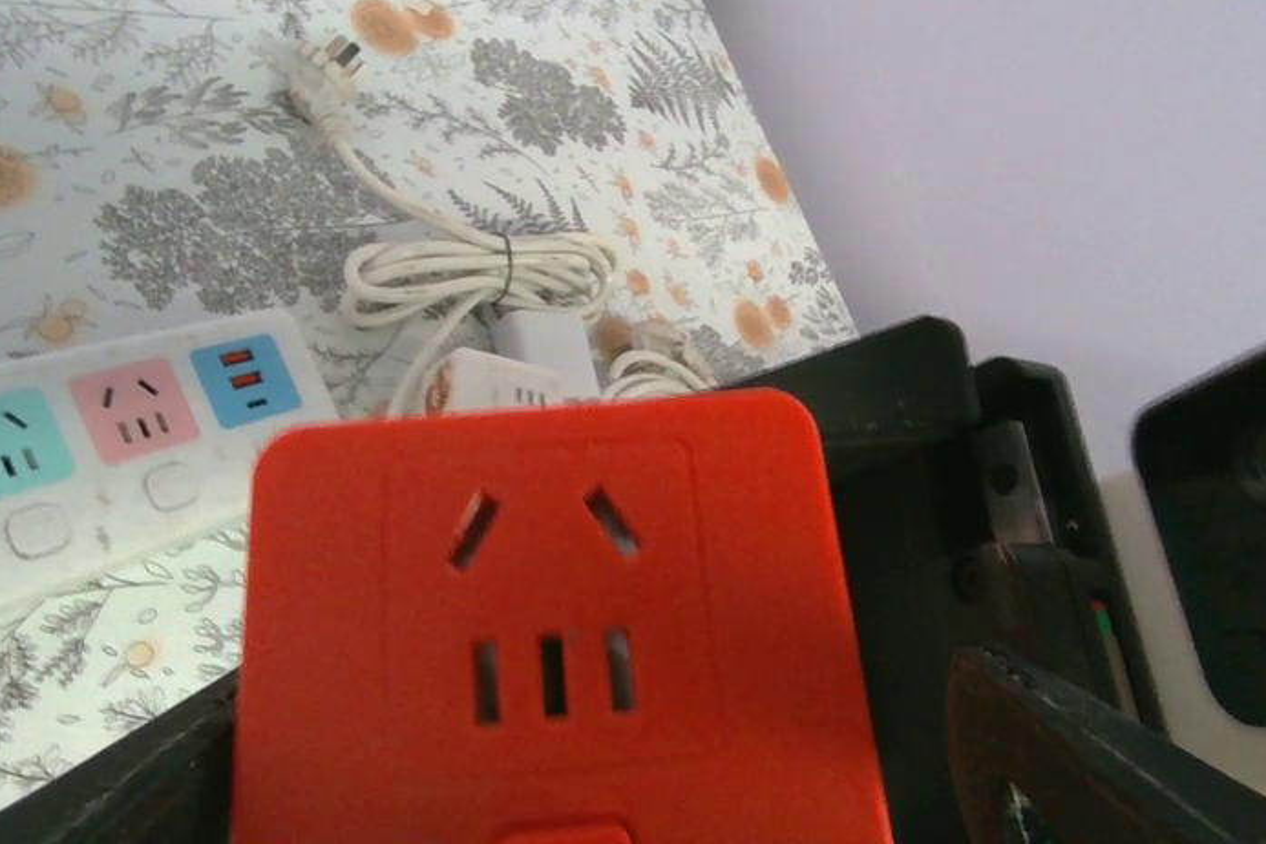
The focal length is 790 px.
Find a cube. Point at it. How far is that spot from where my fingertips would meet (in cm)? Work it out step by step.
Where the fingertips would meet: at (630, 689), depth: about 9.5 cm
Cube: at (558, 643), depth: about 7.6 cm
Forward = object depth - fingertip depth = 7.6 - 9.5 = -1.9 cm
Right of the fingertips: about -0.7 cm
Down from the fingertips: about -1.1 cm
Straight-line distance = sqrt(forward^2 + right^2 + down^2) = sqrt((-1.9)^2 + (-0.7)^2 + (-1.1)^2) = 2.3 cm
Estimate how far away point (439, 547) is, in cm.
7.7
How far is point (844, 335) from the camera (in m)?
0.693
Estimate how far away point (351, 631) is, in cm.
7.3
